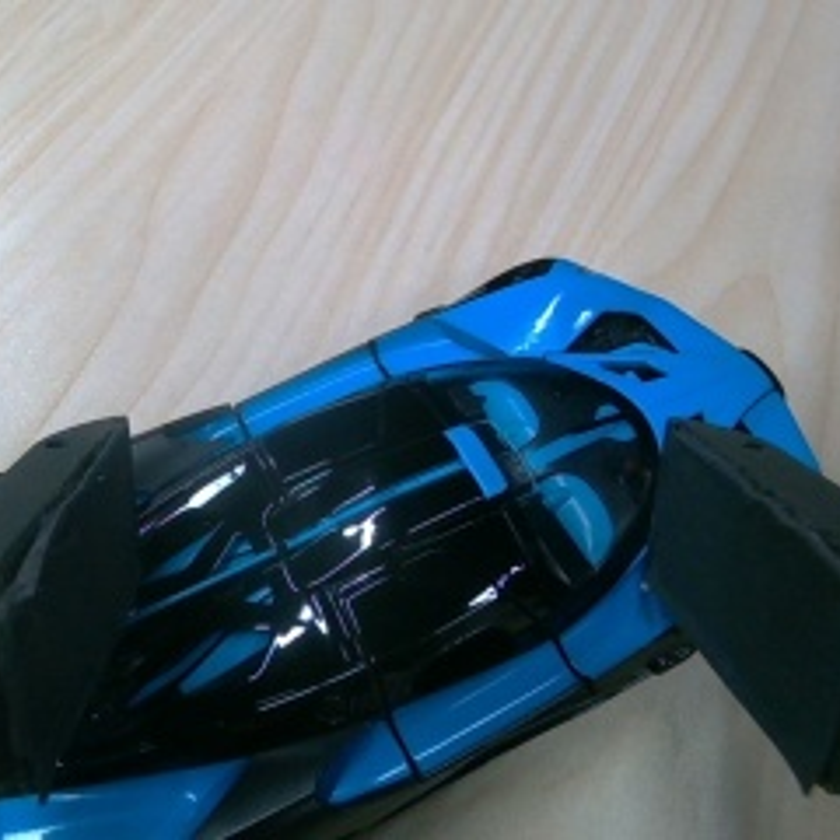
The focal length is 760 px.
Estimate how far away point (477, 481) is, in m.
0.110
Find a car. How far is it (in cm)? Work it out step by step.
Position in the image: (397, 603)
Opposite edges: (267, 390), (441, 783)
Span in pixels = sqrt((441 - 267)^2 + (783 - 390)^2) = 430 px
Actual span ≈ 5.7 cm
Distance from the camera = focal length * actual span / span in pixels = 760 * 5.7 / 430 = 10.1 cm
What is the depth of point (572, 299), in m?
0.131
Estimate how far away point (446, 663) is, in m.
0.101
